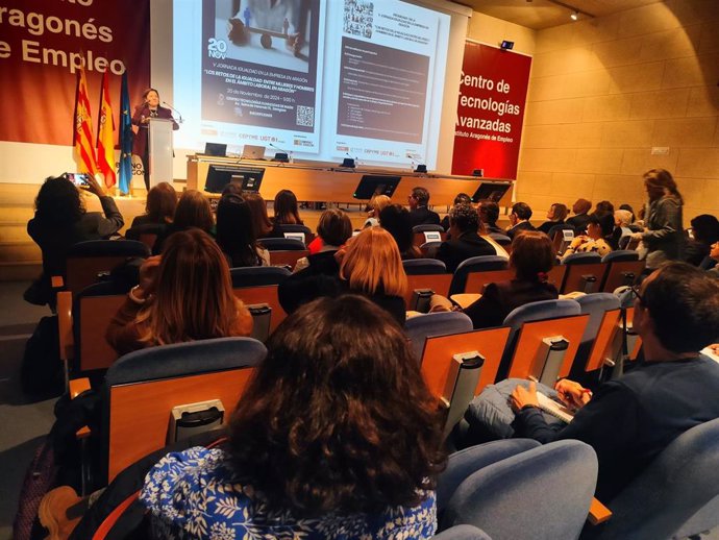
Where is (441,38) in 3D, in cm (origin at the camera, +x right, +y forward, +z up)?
(154, 885, 435)

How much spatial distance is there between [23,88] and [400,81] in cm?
570

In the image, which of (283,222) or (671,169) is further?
(671,169)

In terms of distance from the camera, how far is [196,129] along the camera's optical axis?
692cm

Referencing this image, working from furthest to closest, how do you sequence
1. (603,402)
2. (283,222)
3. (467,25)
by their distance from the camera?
(467,25) > (283,222) > (603,402)

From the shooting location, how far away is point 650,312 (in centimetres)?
142

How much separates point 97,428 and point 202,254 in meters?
0.62

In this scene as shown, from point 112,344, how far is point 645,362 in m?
1.71

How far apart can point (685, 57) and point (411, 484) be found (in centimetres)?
989

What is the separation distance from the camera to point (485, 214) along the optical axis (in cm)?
472

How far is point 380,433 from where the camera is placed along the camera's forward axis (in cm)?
69

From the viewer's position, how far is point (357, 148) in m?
8.34

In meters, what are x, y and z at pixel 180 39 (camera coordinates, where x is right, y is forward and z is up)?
(-2.51, 6.61, 3.24)

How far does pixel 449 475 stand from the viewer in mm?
1046

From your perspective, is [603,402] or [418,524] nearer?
[418,524]

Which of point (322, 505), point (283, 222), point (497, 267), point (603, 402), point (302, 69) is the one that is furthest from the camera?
point (302, 69)

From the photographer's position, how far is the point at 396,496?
0.69 m

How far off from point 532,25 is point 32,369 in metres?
11.0

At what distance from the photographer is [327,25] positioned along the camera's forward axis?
7.52 metres

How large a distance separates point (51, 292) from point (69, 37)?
4780 mm

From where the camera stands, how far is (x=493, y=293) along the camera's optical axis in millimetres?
2326

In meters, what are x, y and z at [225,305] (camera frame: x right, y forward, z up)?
(-0.46, 1.61, -0.12)

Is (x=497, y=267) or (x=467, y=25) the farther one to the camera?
(x=467, y=25)
